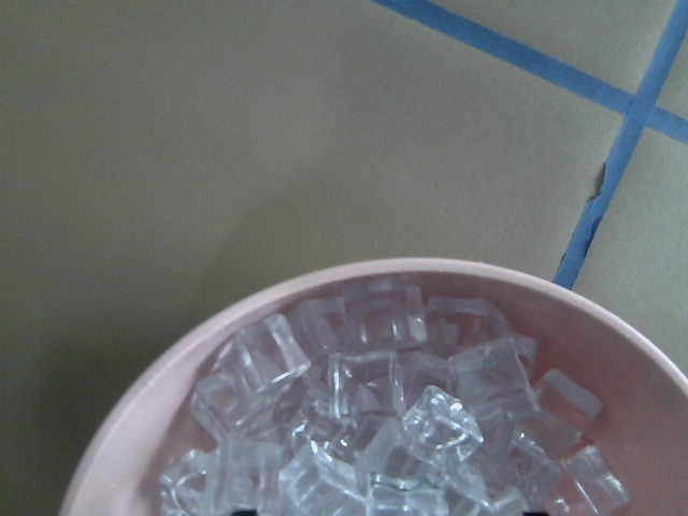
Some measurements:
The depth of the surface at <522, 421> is 17.8 centimetres.
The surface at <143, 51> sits 22.0 centimetres from the camera.
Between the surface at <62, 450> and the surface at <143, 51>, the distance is 18.6 centimetres.
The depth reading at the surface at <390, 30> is 22.4 centimetres.
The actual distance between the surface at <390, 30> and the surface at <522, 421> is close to 17.3 centimetres.
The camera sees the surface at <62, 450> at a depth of 22.8 centimetres.
